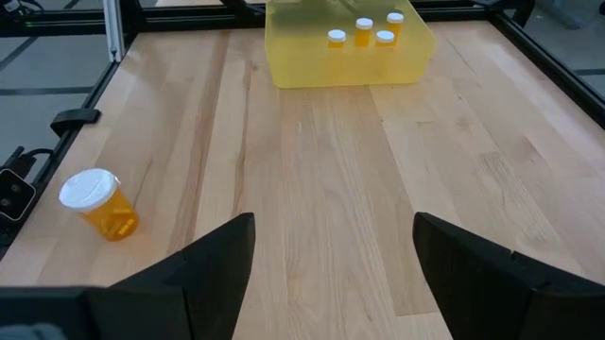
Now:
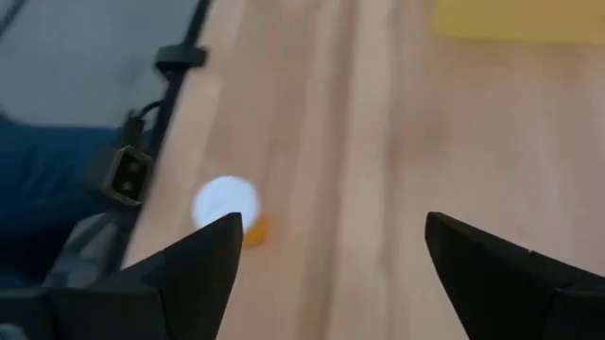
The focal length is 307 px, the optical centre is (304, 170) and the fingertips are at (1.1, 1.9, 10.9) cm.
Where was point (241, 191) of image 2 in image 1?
[104, 176]
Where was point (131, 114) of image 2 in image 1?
[21, 152]
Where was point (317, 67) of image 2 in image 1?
[188, 116]
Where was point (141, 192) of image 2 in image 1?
[24, 212]
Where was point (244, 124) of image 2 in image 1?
[126, 156]
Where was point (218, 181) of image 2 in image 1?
[86, 172]
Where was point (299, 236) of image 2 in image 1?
[164, 230]
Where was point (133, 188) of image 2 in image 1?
[12, 205]
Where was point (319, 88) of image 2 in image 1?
[189, 128]
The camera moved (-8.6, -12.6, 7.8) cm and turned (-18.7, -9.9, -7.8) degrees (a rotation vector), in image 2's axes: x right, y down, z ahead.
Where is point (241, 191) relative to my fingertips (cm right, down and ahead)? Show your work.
In image 1: (104, 176)
Lens distortion: small
Corrected for the turn = (104, 176) rotated by (18.7, 9.9, 7.8) degrees = (171, 53)
Shift in y = 53 - 191 = -138 px
Pixels from centre = 53 - 170 = -117 px
Depth = (focal length · move down - pixels from centre · move ahead) / shift = (307 · (-12.6) - (-117) · 7.8) / (-138) = (-3868.2 - (-912.6)) / (-138) = -2955.6 / (-138) = 21.4 cm
Right of the camera = (x - centre x) · depth / focal length = (241 - 304) · 21.4 / 307 = -4.4 cm
Down from the camera = (y - centre y) · depth / focal length = (191 - 170) · 21.4 / 307 = 1.5 cm
From the fingertips = (right, down, depth) - fingertips = (-4.4, 1.5, 21.4) - (1.1, 1.9, 10.9) = (-5.5, -0.4, 10.5) cm
Between the fingers? no
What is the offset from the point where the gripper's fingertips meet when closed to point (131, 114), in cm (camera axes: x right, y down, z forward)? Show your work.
In image 1: (21, 152)
Lens distortion: small
Corrected for the turn = (21, 152) rotated by (18.7, 9.9, 7.8) degrees = (98, 21)
Shift in y = 21 - 114 = -93 px
Pixels from centre = 21 - 170 = -149 px
Depth = (focal length · move down - pixels from centre · move ahead) / shift = (307 · (-12.6) - (-149) · 7.8) / (-93) = (-3868.2 - (-1162.2)) / (-93) = -2706 / (-93) = 29.1 cm
Right of the camera = (x - centre x) · depth / focal length = (131 - 304) · 29.1 / 307 = -16.4 cm
Down from the camera = (y - centre y) · depth / focal length = (114 - 170) · 29.1 / 307 = -5.3 cm
From the fingertips = (right, down, depth) - fingertips = (-16.4, -5.3, 29.1) - (1.1, 1.9, 10.9) = (-17.5, -7.2, 18.2) cm
Between the fingers? no
